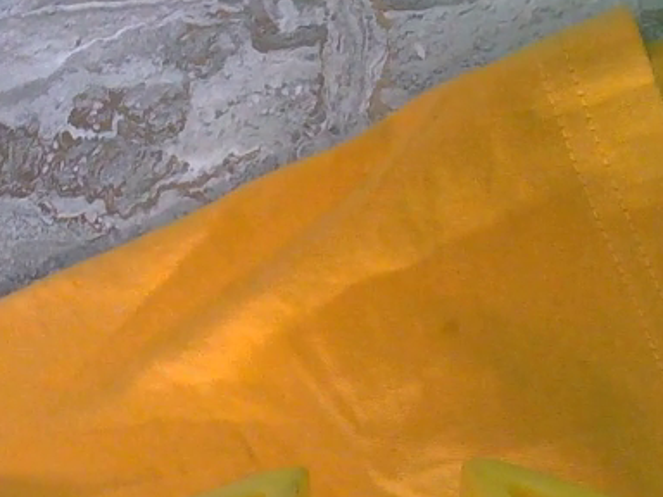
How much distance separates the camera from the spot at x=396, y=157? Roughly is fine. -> ~0.17 m
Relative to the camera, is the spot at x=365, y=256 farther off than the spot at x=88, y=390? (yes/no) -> No
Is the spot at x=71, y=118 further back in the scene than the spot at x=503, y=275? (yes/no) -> Yes
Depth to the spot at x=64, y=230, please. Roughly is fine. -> ~0.23 m
